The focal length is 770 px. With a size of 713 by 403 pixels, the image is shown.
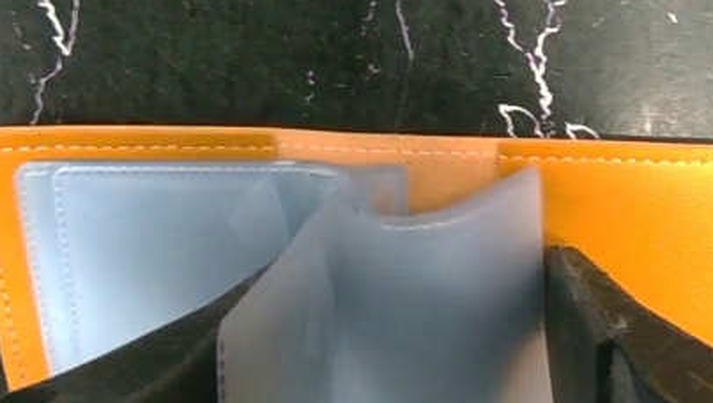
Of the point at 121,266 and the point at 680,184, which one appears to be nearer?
the point at 680,184

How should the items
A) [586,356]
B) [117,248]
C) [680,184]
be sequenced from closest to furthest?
[586,356] < [680,184] < [117,248]

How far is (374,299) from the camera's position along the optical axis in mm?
145

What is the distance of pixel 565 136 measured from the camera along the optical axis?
0.142m

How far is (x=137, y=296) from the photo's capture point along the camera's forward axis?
163mm

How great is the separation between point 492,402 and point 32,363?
0.098 m

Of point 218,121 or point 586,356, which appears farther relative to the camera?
point 218,121

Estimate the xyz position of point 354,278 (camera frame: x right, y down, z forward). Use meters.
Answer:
(0.000, 0.014, 0.145)

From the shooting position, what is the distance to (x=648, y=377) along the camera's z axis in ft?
0.252

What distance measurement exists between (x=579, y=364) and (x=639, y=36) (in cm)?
6.5

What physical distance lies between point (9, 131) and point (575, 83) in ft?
0.357

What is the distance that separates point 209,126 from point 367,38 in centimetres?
3.5

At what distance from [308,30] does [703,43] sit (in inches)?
2.84

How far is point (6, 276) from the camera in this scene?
0.168 meters

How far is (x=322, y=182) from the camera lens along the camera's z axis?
5.79 inches

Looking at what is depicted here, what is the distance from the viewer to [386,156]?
14.6 centimetres

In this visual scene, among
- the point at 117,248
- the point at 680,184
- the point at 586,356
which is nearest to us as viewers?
the point at 586,356

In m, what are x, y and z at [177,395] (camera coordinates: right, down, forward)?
(-0.018, 0.019, 0.081)

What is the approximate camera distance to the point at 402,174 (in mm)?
145

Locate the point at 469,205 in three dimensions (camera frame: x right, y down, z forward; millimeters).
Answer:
(21, 1, 139)

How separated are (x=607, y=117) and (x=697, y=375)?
2.77 inches

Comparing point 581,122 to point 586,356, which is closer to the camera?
point 586,356

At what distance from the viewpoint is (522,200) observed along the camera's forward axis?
0.459 ft
